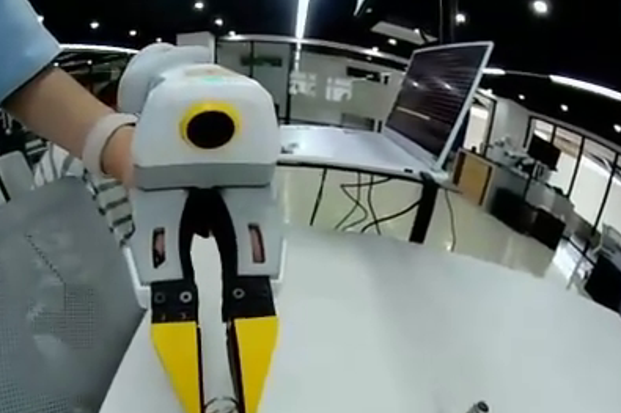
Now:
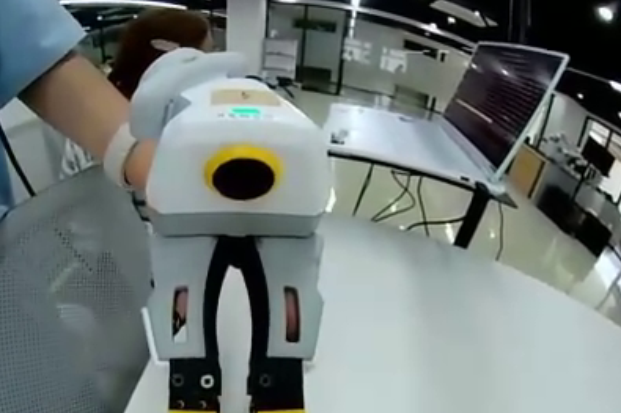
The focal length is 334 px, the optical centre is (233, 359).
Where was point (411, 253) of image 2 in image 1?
[367, 249]
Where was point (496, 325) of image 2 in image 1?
[459, 304]
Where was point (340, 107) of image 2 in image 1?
[288, 127]
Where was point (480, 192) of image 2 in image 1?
[425, 183]
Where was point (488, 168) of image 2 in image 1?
[430, 160]
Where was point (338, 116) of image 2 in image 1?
[287, 133]
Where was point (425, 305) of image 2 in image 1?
[387, 292]
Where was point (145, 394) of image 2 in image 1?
[121, 393]
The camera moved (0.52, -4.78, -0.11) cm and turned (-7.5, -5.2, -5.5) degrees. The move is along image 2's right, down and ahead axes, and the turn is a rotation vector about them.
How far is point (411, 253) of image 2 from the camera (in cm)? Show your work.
Same point in image 1: (367, 249)
Lens distortion: too large to triangulate
Depth by eye ≈ 42.4 cm
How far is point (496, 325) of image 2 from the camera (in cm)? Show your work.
Same point in image 1: (459, 304)
Lens distortion: too large to triangulate
Depth by eye ≈ 34.4 cm
